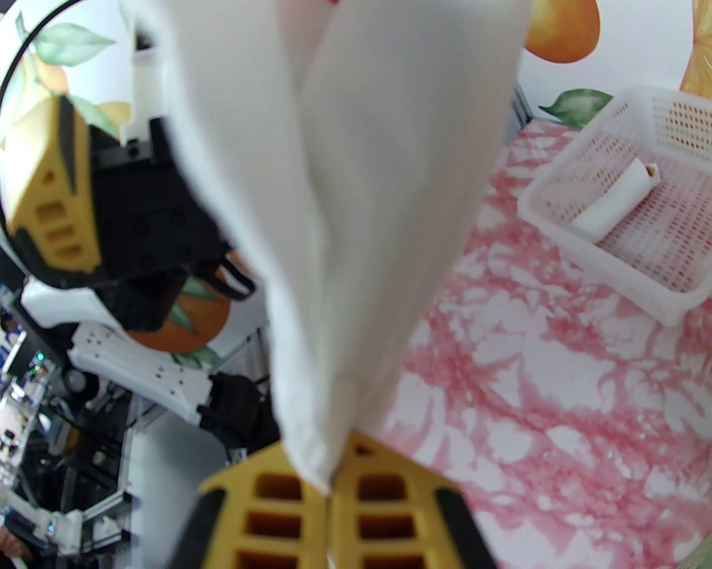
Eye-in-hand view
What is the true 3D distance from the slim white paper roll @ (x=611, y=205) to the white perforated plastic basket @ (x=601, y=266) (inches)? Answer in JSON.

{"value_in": 6.5}

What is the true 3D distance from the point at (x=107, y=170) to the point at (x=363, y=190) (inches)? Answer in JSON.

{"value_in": 5.2}

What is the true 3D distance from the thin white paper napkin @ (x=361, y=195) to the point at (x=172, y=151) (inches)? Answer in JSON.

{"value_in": 4.6}

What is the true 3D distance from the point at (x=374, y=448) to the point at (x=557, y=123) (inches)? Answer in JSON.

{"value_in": 31.9}

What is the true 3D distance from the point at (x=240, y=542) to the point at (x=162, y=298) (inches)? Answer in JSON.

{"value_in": 9.0}

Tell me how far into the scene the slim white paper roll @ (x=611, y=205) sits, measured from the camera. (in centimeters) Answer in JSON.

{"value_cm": 36.3}

